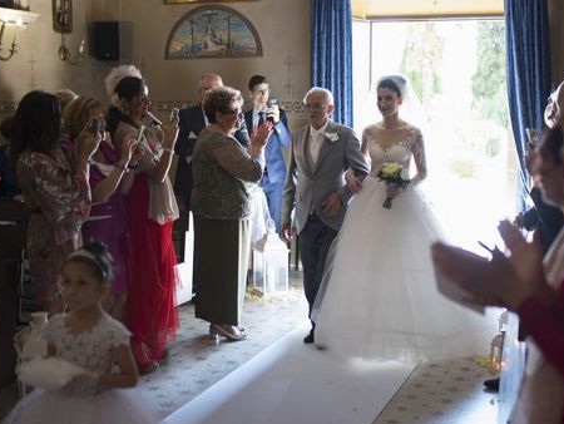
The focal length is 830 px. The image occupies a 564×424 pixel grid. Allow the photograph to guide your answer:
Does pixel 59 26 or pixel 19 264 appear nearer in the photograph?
pixel 19 264

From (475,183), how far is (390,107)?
11.2ft

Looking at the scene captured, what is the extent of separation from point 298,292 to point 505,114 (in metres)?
3.23

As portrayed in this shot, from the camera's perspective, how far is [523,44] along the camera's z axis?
8.39m

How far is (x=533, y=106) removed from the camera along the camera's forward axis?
8478mm

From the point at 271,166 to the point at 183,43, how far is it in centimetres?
208

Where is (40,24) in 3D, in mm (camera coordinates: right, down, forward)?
(-2644, -2055, 9196)

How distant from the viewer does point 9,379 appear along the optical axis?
17.9ft

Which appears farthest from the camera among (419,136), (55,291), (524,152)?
(524,152)

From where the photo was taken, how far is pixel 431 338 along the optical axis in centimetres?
622

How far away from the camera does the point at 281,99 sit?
967 cm

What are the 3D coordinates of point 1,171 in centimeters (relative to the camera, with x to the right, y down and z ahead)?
(-263, -38, 790)

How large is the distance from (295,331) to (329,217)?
113 centimetres

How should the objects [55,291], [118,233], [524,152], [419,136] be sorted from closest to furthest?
[55,291] < [118,233] < [419,136] < [524,152]

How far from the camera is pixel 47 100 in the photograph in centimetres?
457

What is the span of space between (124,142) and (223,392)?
1748 millimetres

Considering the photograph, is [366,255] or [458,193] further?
[458,193]

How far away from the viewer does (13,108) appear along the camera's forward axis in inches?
347

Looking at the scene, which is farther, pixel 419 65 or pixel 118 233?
pixel 419 65

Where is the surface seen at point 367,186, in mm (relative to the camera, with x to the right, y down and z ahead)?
(681, -204, 6591)

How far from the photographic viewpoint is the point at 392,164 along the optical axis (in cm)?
634

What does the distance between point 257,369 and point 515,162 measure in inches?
168

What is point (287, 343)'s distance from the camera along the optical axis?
6.63 m
